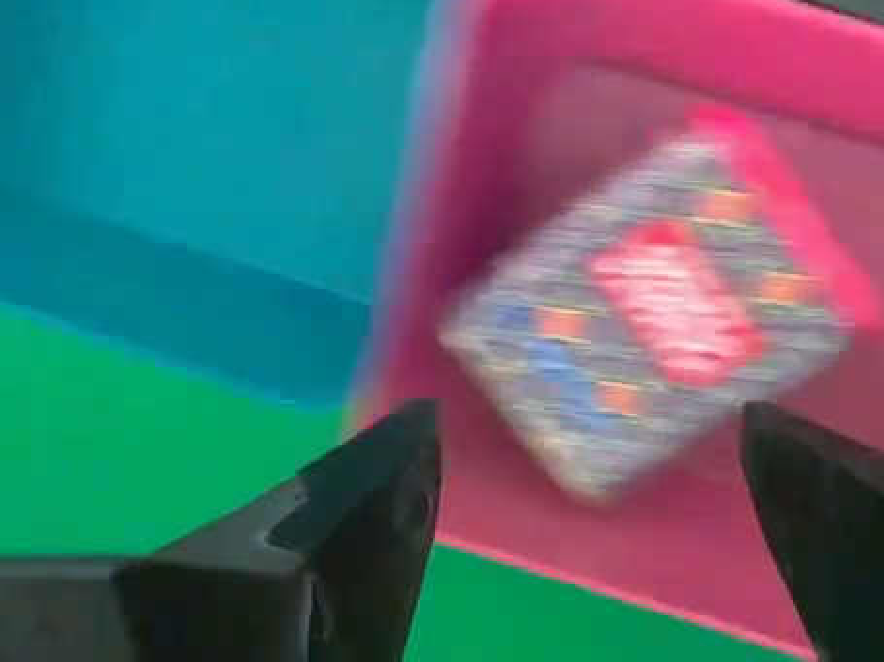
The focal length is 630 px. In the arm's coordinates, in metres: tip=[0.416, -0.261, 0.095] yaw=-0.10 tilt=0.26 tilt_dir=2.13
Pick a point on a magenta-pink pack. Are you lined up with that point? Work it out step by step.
Magenta-pink pack: pixel (663, 323)
Spot straight below the gripper: (607, 367)
Gap right in the picture ≈ 0.013 m
Gap up in the picture ≈ 0.010 m
Picture right, in the arm's axes = (cos(yaw), sin(yaw)) = (cos(-0.10), sin(-0.10)) = (0.995, -0.100)
Picture up, in the arm's axes = (-sin(yaw), cos(yaw)) = (0.100, 0.995)
Move = gap right · picture right + gap up · picture up = 0.013 · (0.995, -0.100) + 0.010 · (0.100, 0.995) = (0.014, 0.009) m
New position = tip + move = (0.416, -0.261) + (0.014, 0.009) = (0.430, -0.252) m
Length of the move = √(0.014² + 0.009²) = 0.017 m
Lined up (within 0.02 m)? 0.017 < 0.02, so yes
